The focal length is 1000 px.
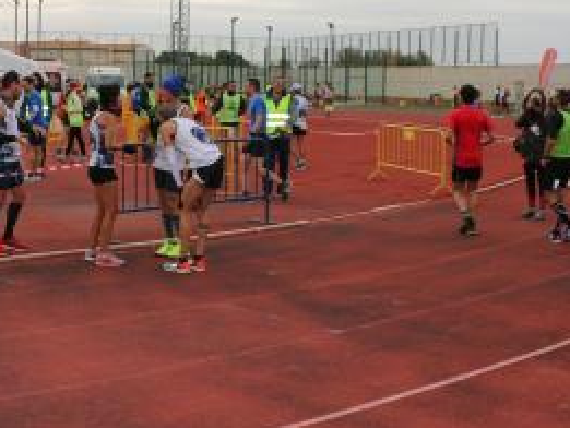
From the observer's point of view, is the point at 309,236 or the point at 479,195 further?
the point at 479,195

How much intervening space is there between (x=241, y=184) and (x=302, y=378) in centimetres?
1105

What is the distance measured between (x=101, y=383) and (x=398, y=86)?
53.3 m

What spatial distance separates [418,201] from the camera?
56.4 ft

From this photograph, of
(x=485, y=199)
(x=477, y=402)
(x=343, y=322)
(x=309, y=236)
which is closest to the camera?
(x=477, y=402)

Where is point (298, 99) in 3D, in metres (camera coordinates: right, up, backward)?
(0.24, 2.18, -19.09)

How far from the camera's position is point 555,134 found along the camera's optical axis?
1370cm

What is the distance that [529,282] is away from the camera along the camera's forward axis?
10.7m

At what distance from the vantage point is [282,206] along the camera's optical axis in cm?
1600

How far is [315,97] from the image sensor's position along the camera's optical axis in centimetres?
5347

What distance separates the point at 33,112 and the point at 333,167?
23.9ft

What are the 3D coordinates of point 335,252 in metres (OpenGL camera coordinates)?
(0.58, -0.44, -12.01)

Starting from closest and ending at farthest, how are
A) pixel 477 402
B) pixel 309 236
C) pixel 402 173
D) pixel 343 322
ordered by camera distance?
pixel 477 402 → pixel 343 322 → pixel 309 236 → pixel 402 173

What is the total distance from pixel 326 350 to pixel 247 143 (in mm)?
7862

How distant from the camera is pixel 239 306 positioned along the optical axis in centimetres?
907

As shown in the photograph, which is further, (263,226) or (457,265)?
(263,226)

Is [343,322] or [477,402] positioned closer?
[477,402]

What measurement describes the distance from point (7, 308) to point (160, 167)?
2770 millimetres

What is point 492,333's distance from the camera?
8.54 m

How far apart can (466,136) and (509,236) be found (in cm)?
144

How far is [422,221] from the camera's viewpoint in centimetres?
1484

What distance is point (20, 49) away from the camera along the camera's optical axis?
74.3 m

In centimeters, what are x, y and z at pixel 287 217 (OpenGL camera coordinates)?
(2, -4, -1475)
